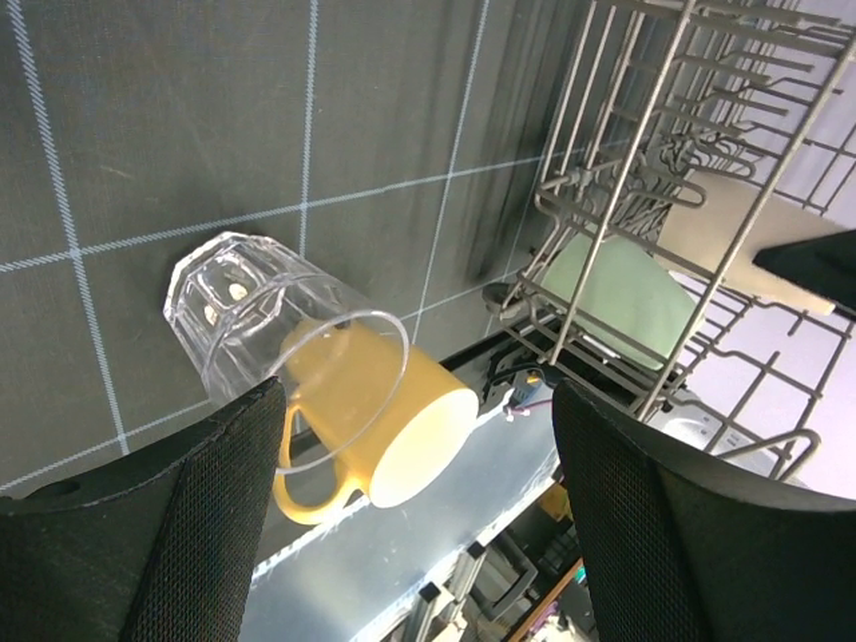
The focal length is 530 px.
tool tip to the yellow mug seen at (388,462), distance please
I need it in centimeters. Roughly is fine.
~12 cm

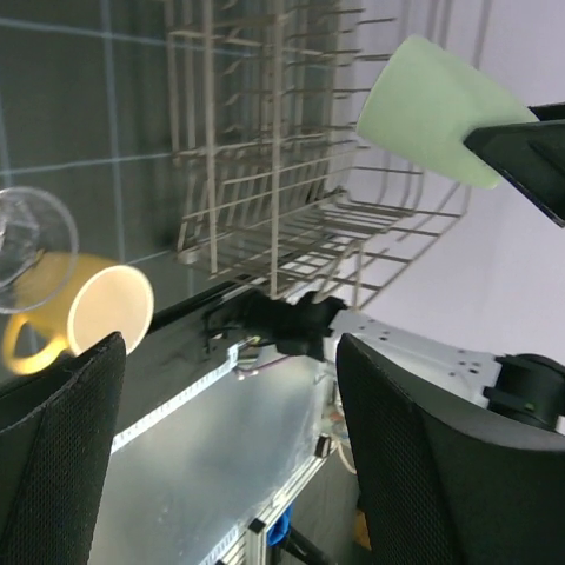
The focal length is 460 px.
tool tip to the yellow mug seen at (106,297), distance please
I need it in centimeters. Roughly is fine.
~22 cm

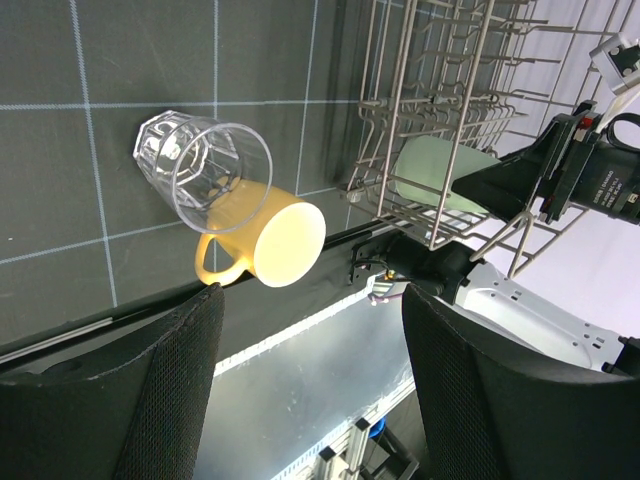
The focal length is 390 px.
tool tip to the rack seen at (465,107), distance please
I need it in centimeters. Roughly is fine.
~25 cm

